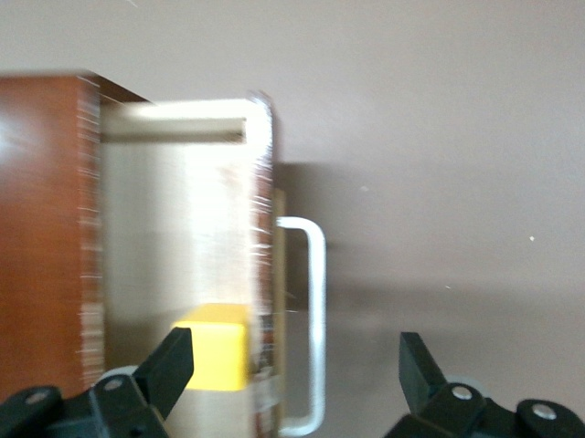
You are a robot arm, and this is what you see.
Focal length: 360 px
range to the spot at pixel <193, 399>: 30.0 centimetres
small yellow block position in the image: <216, 346>
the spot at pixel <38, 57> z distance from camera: 43.1 centimetres
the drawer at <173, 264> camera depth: 29.2 centimetres
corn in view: false
